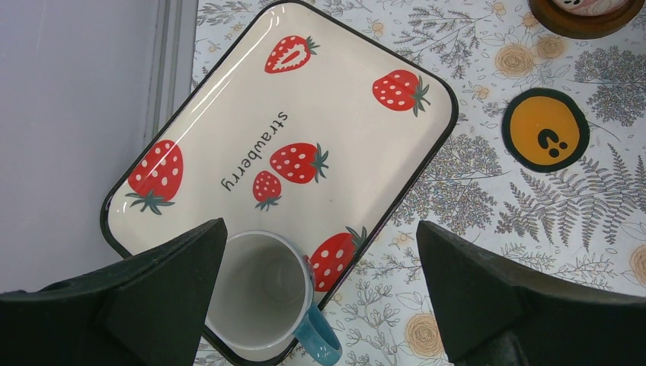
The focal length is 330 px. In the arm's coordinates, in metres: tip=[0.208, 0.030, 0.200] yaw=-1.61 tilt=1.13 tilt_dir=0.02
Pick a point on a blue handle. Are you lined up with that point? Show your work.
Blue handle: pixel (315, 335)
Where the gripper would land if lowered straight down: (347, 250)
Offset right in the picture ≈ -0.018 m
Offset up in the picture ≈ -0.065 m
Picture right, in the arm's axes = (cos(yaw), sin(yaw)) = (cos(-1.61), sin(-1.61)) = (-0.039, -0.999)
Picture up, in the arm's axes = (-sin(yaw), cos(yaw)) = (0.999, -0.039)
Move = offset right · picture right + offset up · picture up = -0.018 · (-0.039, -0.999) + (-0.065) · (0.999, -0.039) = (-0.064, 0.021) m
New position = tip + move = (0.208, 0.030) + (-0.064, 0.021) = (0.144, 0.051) m
Distance to move = √((-0.064)² + 0.021²) = 0.067 m
Lined up (within 0.02 m)? 0.067 ≥ 0.02, so no
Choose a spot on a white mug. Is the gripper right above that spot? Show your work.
White mug: pixel (263, 310)
Where the gripper would land if lowered straight down: (347, 250)
Offset right in the picture ≈ -0.070 m
Offset up in the picture ≈ -0.053 m
Picture right, in the arm's axes = (cos(yaw), sin(yaw)) = (cos(-1.61), sin(-1.61)) = (-0.039, -0.999)
Picture up, in the arm's axes = (-sin(yaw), cos(yaw)) = (0.999, -0.039)
Move = offset right · picture right + offset up · picture up = -0.070 · (-0.039, -0.999) + (-0.053) · (0.999, -0.039) = (-0.050, 0.072) m
New position = tip + move = (0.208, 0.030) + (-0.050, 0.072) = (0.158, 0.102) m
Distance to move = √((-0.050)² + 0.072²) = 0.088 m
Lined up (within 0.02 m)? 0.088 ≥ 0.02, so no
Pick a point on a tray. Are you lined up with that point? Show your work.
Tray: pixel (292, 150)
Where the gripper would land if lowered straight down: (347, 250)
Offset right in the picture ≈ -0.058 m
Offset up in the picture ≈ 0.110 m
Picture right, in the arm's axes = (cos(yaw), sin(yaw)) = (cos(-1.61), sin(-1.61)) = (-0.039, -0.999)
Picture up, in the arm's axes = (-sin(yaw), cos(yaw)) = (0.999, -0.039)
Move = offset right · picture right + offset up · picture up = -0.058 · (-0.039, -0.999) + 0.110 · (0.999, -0.039) = (0.112, 0.054) m
New position = tip + move = (0.208, 0.030) + (0.112, 0.054) = (0.320, 0.084) m
Distance to move = √(0.112² + 0.054²) = 0.124 m
Lined up (within 0.02 m)? 0.124 ≥ 0.02, so no
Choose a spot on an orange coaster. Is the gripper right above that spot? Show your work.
Orange coaster: pixel (545, 129)
Where the gripper would land if lowered straight down: (347, 250)
Offset right in the picture ≈ 0.207 m
Offset up in the picture ≈ 0.120 m
Picture right, in the arm's axes = (cos(yaw), sin(yaw)) = (cos(-1.61), sin(-1.61)) = (-0.039, -0.999)
Picture up, in the arm's axes = (-sin(yaw), cos(yaw)) = (0.999, -0.039)
Move = offset right · picture right + offset up · picture up = 0.207 · (-0.039, -0.999) + 0.120 · (0.999, -0.039) = (0.112, -0.211) m
New position = tip + move = (0.208, 0.030) + (0.112, -0.211) = (0.320, -0.181) m
Distance to move = √(0.112² + (-0.211)²) = 0.239 m
Lined up (within 0.02 m)? 0.239 ≥ 0.02, so no
